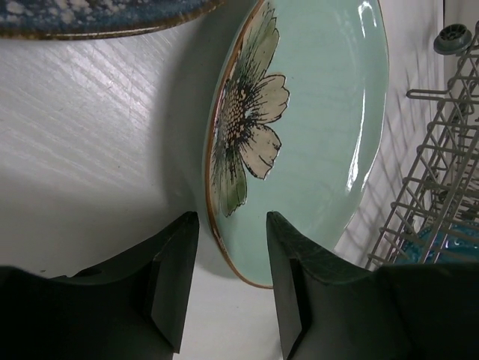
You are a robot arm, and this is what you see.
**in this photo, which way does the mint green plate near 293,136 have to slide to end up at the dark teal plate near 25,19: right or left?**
Left

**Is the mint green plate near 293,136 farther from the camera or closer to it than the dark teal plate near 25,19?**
Farther

